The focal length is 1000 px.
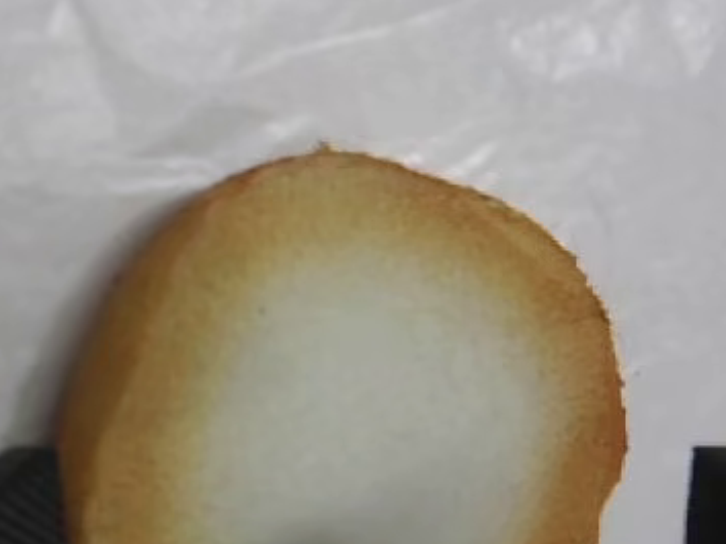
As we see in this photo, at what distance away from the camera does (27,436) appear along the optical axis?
0.14 m

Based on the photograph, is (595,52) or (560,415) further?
(595,52)

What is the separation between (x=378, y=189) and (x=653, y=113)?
75 mm

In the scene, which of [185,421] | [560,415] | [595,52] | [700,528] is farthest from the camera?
[595,52]

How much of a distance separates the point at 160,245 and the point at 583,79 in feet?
0.30

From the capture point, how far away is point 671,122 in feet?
0.67

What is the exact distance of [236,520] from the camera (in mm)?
143

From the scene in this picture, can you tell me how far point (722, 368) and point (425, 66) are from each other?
9.5cm

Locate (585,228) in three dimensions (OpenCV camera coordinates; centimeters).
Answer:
(4.3, -0.8, 19.3)

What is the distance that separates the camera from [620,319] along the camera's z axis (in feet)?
0.65

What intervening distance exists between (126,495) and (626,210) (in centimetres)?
11.3

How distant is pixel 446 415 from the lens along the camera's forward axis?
0.16m

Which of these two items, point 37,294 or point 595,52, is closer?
point 37,294

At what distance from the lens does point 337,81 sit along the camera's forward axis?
0.17 meters

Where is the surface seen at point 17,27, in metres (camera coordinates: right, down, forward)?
(-0.048, -0.034, 0.141)

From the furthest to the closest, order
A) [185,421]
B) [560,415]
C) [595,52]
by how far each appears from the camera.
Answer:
[595,52]
[560,415]
[185,421]

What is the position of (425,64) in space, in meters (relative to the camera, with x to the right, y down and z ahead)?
(0.011, -0.036, 0.174)

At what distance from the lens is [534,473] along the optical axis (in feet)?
0.56

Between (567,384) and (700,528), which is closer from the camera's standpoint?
(700,528)

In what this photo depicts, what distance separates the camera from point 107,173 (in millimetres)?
148

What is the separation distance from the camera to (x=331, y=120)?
16.6 centimetres

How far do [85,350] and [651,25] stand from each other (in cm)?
12.6

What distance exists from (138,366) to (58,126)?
37 millimetres
